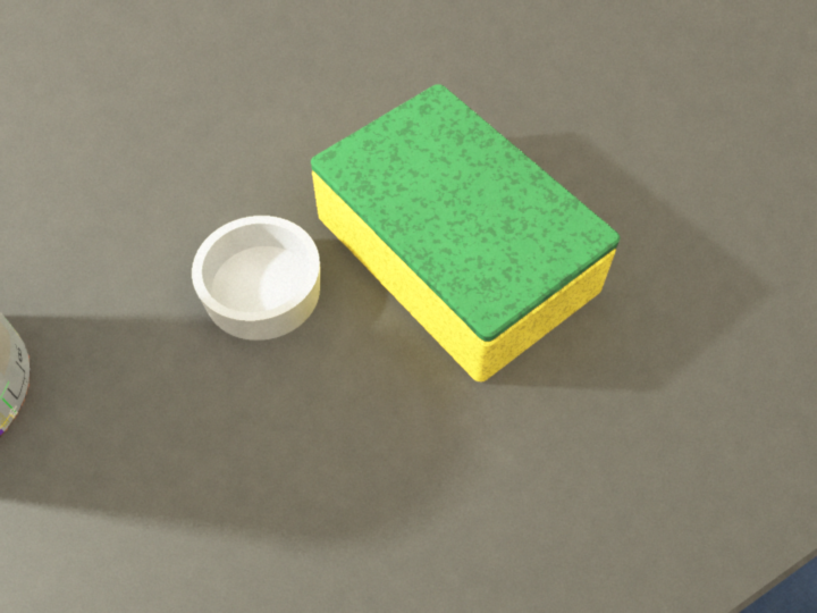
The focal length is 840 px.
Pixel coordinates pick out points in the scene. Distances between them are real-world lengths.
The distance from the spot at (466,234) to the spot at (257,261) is 9.6 cm.
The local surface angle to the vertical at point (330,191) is 1°.
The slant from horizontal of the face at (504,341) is 89°.
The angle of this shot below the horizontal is 58°.
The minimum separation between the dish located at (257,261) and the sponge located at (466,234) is 1.5 cm.
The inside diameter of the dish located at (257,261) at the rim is 4.4 cm.
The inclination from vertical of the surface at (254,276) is 90°.
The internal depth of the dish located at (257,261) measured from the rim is 1.5 cm.
